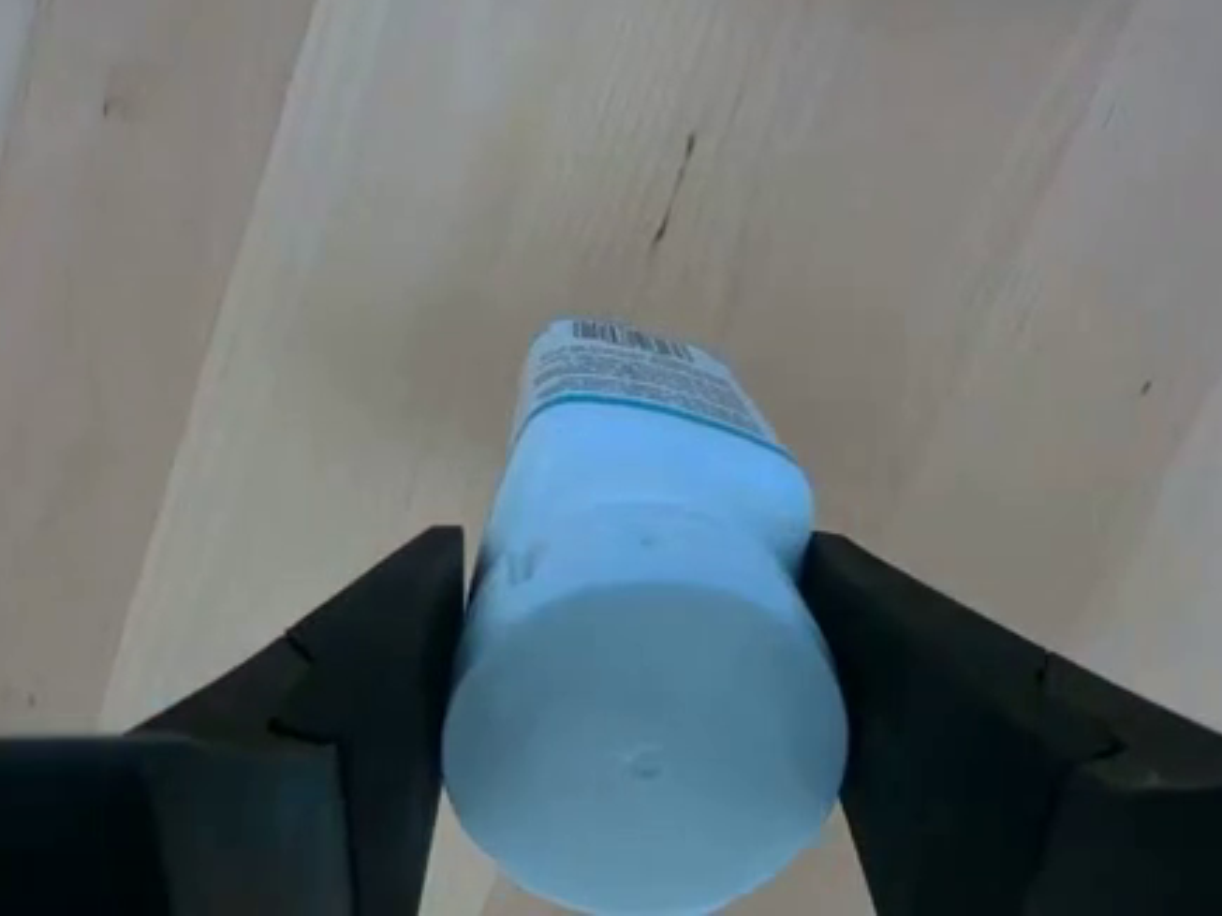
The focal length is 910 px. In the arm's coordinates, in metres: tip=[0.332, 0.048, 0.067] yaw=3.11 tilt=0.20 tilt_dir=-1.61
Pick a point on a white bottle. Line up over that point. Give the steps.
White bottle: at (641, 627)
Spot straight below the gripper: (642, 577)
Offset right in the picture ≈ -0.002 m
Offset up in the picture ≈ 0.004 m
Picture right, in the arm's axes = (cos(yaw), sin(yaw)) = (cos(3.11), sin(3.11)) = (-1.000, 0.032)
Picture up, in the arm's axes = (-sin(yaw), cos(yaw)) = (-0.032, -1.000)
Move = offset right × picture right + offset up × picture up = -0.002 × (-1.000, 0.032) + 0.004 × (-0.032, -1.000) = (0.002, -0.004) m
Goal = tip + move = (0.332, 0.048) + (0.002, -0.004) = (0.334, 0.044) m
Length of the move = √(0.002² + (-0.004)²) = 0.004 m
Lined up before the move (within 0.02 m)? 0.004 < 0.02, so yes
